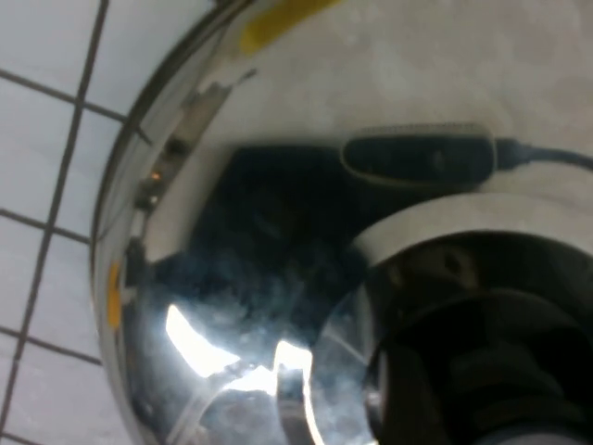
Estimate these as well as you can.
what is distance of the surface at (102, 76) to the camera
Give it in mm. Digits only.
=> 174
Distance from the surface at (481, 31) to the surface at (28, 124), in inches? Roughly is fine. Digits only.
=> 5
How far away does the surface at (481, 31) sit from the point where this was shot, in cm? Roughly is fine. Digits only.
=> 13
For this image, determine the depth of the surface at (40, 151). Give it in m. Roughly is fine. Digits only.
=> 0.18
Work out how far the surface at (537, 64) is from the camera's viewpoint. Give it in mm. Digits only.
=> 133
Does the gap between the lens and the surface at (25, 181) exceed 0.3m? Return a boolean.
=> false
